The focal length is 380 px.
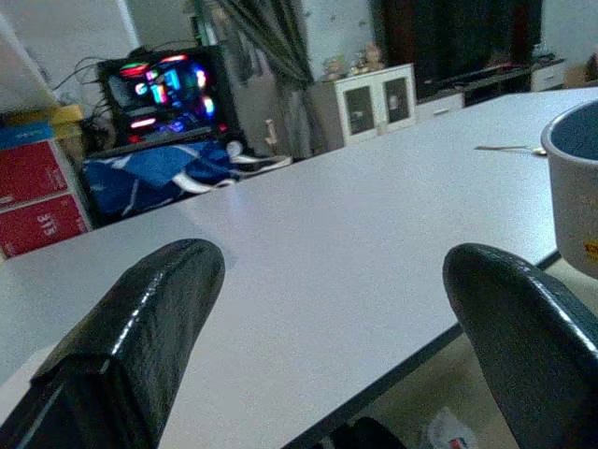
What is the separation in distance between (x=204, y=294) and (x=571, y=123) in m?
0.267

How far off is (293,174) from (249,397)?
2.148 feet

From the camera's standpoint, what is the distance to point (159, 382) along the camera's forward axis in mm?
69

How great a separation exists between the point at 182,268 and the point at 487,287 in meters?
0.066

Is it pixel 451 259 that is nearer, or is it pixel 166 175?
pixel 451 259

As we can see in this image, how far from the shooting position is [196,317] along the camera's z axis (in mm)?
90

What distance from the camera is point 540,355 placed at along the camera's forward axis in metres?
0.067

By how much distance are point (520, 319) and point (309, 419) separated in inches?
8.26

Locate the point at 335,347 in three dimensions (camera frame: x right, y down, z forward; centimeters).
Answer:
(2.7, 9.9, 30.5)

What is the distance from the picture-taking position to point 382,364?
27.9 cm

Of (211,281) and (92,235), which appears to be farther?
(92,235)

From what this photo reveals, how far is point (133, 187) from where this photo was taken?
89.6 centimetres

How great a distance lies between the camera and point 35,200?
2.414ft

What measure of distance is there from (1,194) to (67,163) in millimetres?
159

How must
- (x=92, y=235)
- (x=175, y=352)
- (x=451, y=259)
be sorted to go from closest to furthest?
1. (x=175, y=352)
2. (x=451, y=259)
3. (x=92, y=235)

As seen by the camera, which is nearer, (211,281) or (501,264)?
(501,264)

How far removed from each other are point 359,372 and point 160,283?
9.32 inches

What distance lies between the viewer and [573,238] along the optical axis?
237 millimetres

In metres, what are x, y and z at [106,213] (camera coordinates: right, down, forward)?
(-0.466, -0.025, 0.899)

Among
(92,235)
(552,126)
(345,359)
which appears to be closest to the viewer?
(552,126)

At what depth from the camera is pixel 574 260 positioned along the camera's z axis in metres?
0.245

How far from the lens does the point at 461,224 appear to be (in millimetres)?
466

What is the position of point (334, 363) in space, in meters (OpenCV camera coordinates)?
(0.024, 0.106, 0.289)
